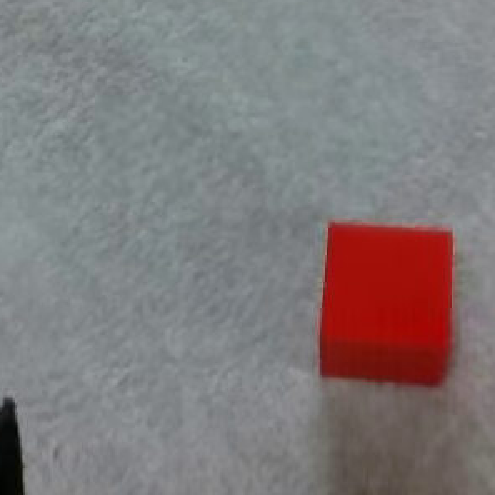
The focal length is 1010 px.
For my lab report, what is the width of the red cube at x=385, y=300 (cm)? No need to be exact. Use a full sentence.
The real-world width of the red cube at x=385, y=300 is close to 4 cm.
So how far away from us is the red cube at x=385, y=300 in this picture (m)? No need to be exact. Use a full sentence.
The red cube at x=385, y=300 has a depth from the camera of 0.30 m.
